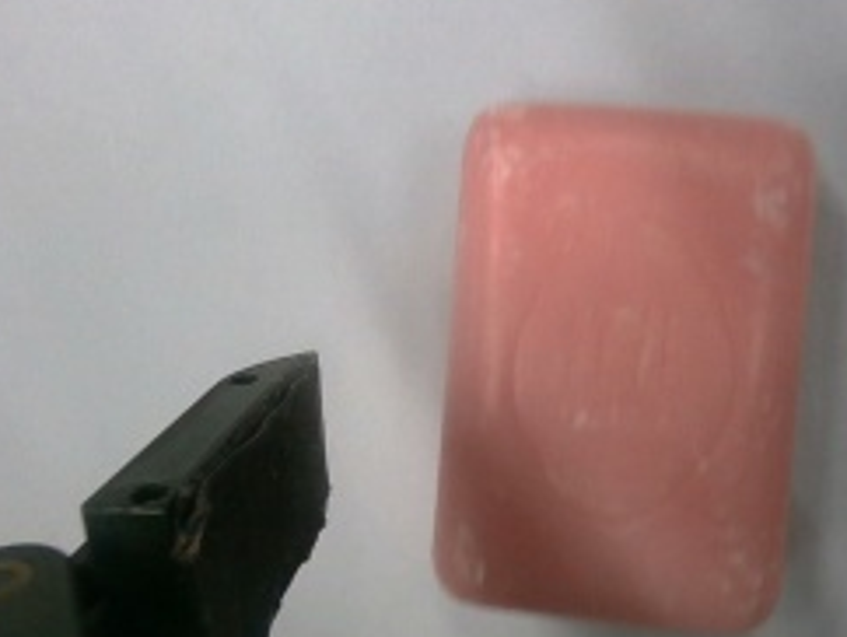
Width-wise, the pink soap bar at column 621, row 365 comes in at 0.051 m.
End to end, the pink soap bar at column 621, row 365 spans about 0.076 m.
From the lens, the pink soap bar at column 621, row 365 is about 0.111 m away.
